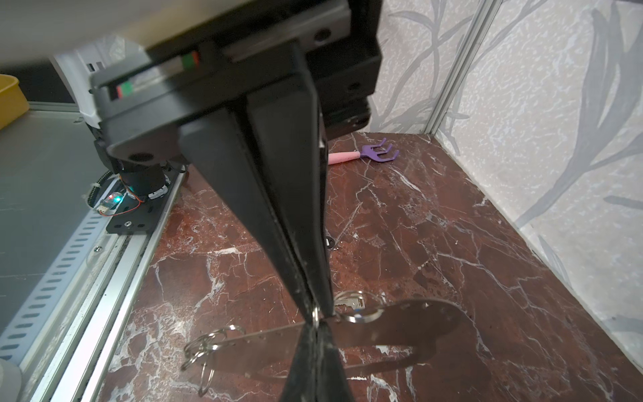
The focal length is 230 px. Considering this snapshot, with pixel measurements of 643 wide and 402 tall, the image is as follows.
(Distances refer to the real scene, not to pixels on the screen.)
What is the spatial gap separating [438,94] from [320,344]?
2.748 ft

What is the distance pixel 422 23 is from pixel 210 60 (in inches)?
28.60

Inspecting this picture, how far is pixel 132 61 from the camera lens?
75 mm

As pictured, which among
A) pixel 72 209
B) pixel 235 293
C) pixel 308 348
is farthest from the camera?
pixel 72 209

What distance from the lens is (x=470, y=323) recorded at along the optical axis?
343 mm

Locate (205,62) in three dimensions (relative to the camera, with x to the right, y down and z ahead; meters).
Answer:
(-0.033, -0.041, 0.070)

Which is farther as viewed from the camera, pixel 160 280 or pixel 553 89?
pixel 553 89

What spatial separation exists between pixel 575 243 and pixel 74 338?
0.802 m

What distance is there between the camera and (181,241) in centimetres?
38.4

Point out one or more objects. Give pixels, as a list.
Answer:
- silver key (352, 306)

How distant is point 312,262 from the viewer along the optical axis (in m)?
0.081

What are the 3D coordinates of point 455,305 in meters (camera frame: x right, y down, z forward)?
(0.227, 0.152, 0.360)

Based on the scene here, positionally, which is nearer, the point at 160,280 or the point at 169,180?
the point at 160,280

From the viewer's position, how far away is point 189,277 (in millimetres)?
344

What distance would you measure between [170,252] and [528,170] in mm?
734

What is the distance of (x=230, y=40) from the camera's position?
71 millimetres

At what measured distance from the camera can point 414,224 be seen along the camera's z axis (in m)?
0.467

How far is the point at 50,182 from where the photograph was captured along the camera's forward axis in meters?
0.436
